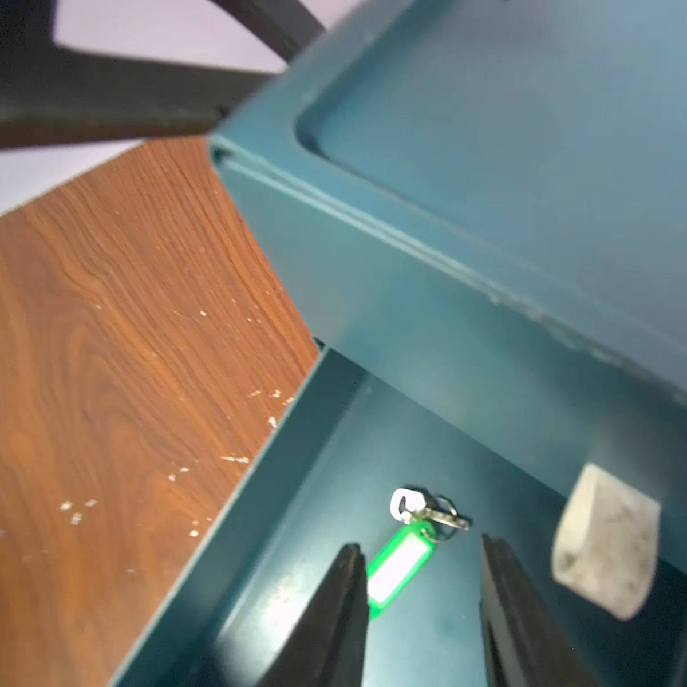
The side-to-side move that centers the gripper on the green tag at (399,565) is 1mm left.
To point right at the green tag at (399,565), the image-frame shift for the gripper is down.
